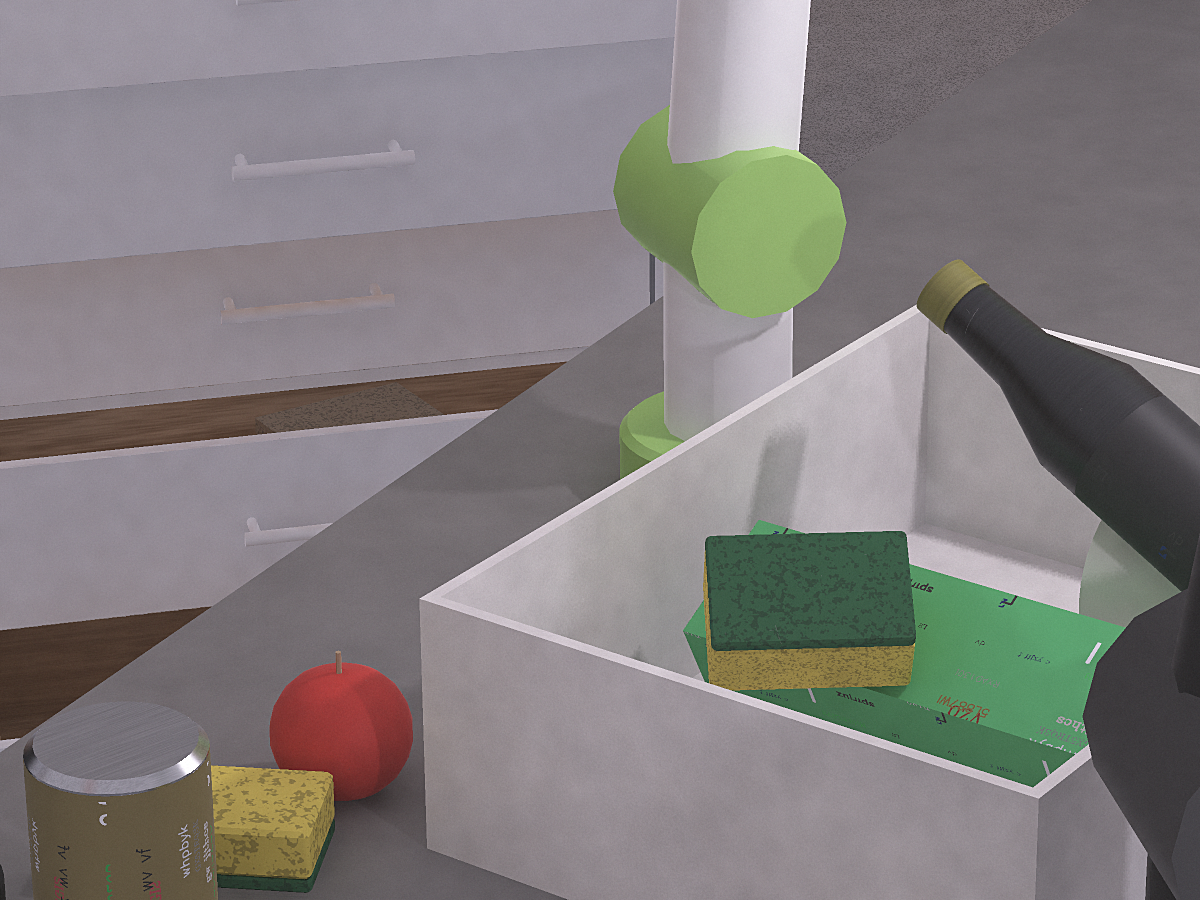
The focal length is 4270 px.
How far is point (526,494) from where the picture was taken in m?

Approximately 2.16 m.

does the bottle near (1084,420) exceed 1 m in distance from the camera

Yes.

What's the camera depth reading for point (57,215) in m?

Approximately 3.12 m.

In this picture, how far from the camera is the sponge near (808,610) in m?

Approximately 1.80 m.

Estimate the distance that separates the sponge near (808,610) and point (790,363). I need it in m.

Approximately 0.36 m.

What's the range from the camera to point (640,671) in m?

Approximately 1.73 m.

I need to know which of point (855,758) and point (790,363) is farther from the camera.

Point (790,363).

